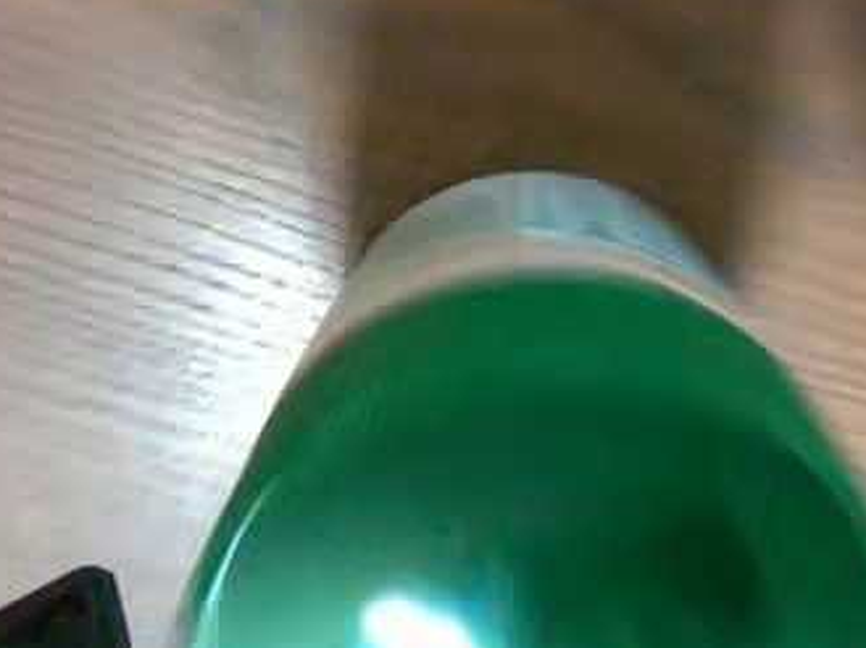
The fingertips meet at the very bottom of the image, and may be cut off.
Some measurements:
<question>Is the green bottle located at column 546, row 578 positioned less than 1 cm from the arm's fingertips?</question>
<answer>nope</answer>
